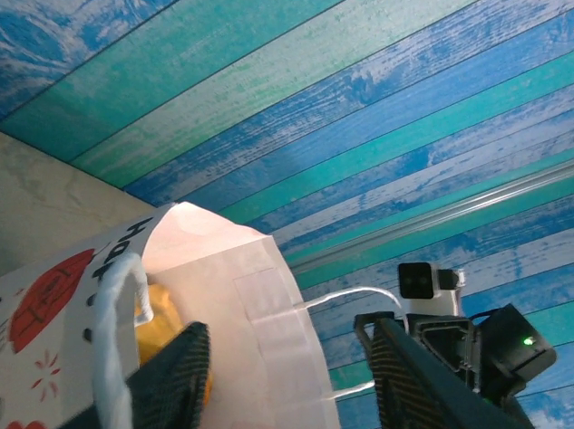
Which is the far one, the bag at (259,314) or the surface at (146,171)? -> The surface at (146,171) is the farther one.
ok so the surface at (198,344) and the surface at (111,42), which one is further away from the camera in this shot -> The surface at (111,42), by depth.
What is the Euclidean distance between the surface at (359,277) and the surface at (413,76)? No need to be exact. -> Somewhere around 65cm.
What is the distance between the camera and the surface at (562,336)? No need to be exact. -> Somewhere near 81cm.
